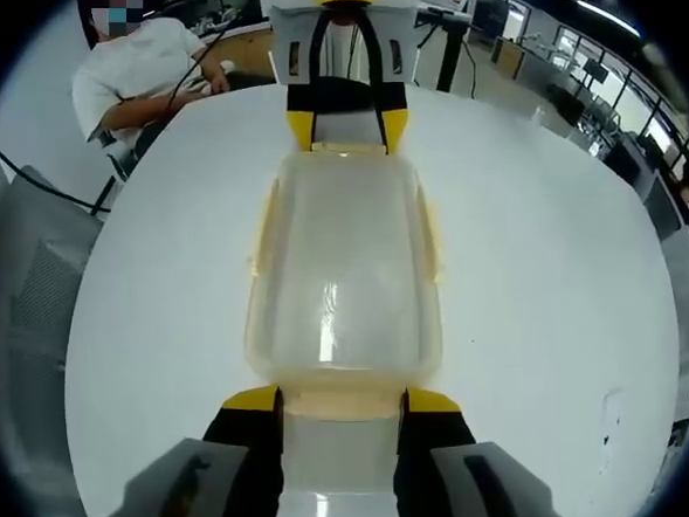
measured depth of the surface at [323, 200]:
16.9 cm.
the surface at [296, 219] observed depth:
16.2 cm.
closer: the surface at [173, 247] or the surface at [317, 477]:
The surface at [317, 477].
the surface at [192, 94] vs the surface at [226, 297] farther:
The surface at [192, 94].
